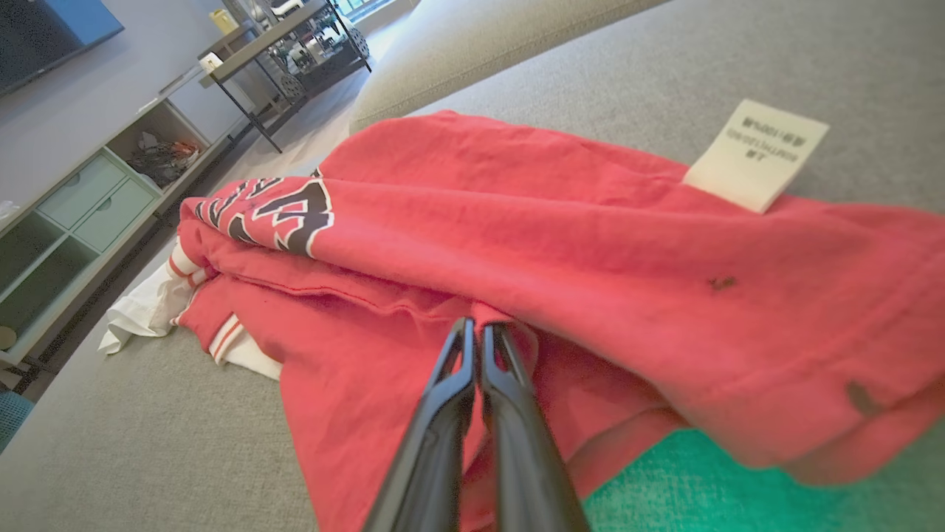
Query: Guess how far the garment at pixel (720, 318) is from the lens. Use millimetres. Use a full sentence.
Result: In this image, the depth of the garment at pixel (720, 318) is roughly 90 millimetres.
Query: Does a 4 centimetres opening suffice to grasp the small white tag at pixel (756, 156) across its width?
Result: Yep.
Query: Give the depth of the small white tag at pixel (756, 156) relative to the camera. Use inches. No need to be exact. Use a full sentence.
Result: In this image, the depth of the small white tag at pixel (756, 156) is roughly 4 inches.
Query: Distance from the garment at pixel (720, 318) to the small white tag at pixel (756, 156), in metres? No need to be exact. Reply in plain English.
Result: Straight-line distance, the small white tag at pixel (756, 156) to the garment at pixel (720, 318): 0.06 metres.
